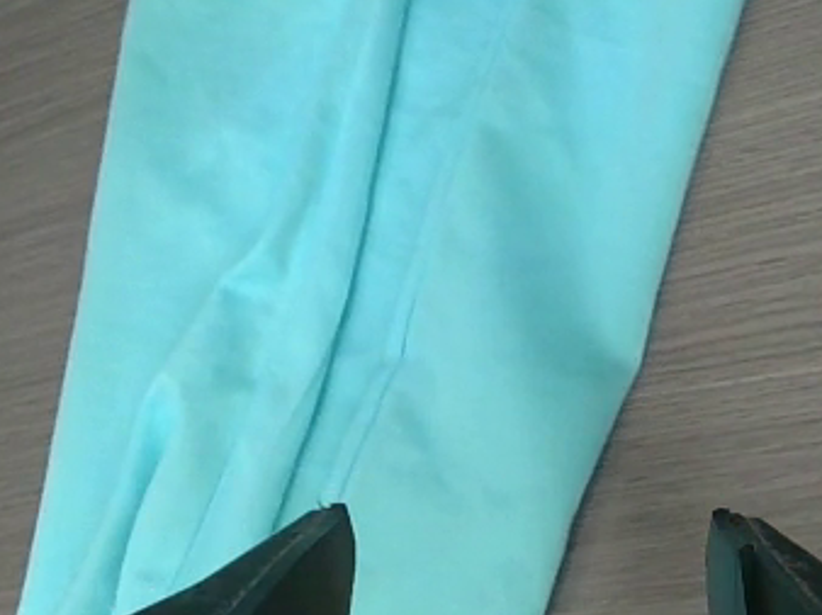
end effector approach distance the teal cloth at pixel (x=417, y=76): 23.0 cm
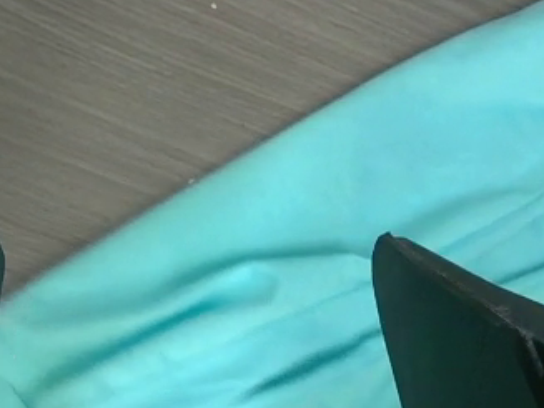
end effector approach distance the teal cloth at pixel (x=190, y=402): 4.9 cm
